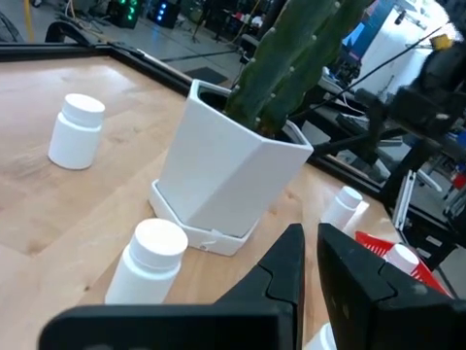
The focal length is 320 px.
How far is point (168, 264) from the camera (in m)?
0.210
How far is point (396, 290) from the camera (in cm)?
6.1
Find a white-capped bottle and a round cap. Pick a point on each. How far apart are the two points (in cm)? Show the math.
White-capped bottle: at (150, 262), depth: about 20.3 cm
Round cap: at (158, 243), depth: about 20.6 cm
Difference in the image plane: about 1.2 cm
Depth difference = 20.6 - 20.3 = 0.3 cm
Total distance = sqrt(difference in the image plane^2 + depth difference^2) = sqrt(1.2^2 + 0.3^2) = 1.2 cm
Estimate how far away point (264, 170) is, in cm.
29.0
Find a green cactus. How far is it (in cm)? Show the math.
Position in the image: (286, 40)
Edge pixels: (260, 44), (292, 65)
Span in pixels = sqrt((292 - 260)^2 + (65 - 44)^2) = 38 px
Physical span: about 3.3 cm
Depth = focal length * physical span / span in pixels = 320 * 3.3 / 38 = 27.8 cm
